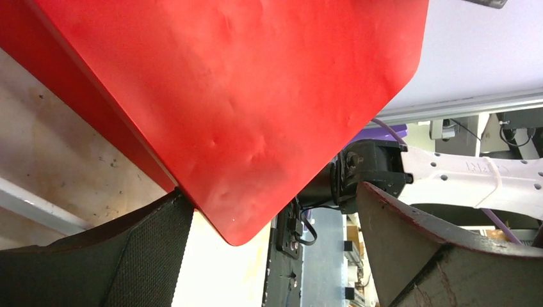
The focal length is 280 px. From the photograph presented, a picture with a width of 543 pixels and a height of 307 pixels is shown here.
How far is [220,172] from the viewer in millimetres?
126

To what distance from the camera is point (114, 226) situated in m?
0.09

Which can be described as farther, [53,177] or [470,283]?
[53,177]

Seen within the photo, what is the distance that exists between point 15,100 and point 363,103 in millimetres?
176

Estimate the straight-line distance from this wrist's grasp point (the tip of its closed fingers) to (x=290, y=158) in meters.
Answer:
0.02

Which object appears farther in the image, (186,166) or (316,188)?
(316,188)

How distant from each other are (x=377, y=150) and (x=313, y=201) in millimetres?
110

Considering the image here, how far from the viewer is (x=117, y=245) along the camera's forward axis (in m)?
0.07

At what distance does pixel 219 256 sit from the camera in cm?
23.4

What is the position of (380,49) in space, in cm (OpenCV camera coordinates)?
(6.5, -6.5, 17.2)

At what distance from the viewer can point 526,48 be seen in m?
0.54

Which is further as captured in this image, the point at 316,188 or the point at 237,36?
the point at 316,188

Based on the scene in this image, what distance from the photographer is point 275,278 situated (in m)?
0.33

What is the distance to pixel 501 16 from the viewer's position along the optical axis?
484 mm

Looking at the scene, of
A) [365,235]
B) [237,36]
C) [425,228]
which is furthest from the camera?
[365,235]

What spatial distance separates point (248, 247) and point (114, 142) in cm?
18.0

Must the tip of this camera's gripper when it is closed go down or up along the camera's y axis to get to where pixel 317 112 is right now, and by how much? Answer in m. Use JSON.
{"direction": "up", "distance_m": 0.042}

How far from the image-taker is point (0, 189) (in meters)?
0.10

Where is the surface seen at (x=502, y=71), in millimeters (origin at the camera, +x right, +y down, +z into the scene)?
(485, -176, 584)

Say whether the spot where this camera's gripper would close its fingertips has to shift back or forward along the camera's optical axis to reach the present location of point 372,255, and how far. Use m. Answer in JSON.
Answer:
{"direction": "back", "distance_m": 0.026}

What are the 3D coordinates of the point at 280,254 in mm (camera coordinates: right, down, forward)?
(5, 128, 348)

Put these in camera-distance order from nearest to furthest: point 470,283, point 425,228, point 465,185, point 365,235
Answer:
point 470,283, point 425,228, point 365,235, point 465,185

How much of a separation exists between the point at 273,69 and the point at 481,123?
0.87 metres

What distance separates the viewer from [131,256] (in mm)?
82

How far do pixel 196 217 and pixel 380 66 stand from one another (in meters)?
0.17

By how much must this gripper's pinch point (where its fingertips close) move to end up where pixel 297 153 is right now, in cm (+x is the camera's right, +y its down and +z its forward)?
(1.2, -2.0, 0.5)

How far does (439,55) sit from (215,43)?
0.60 metres
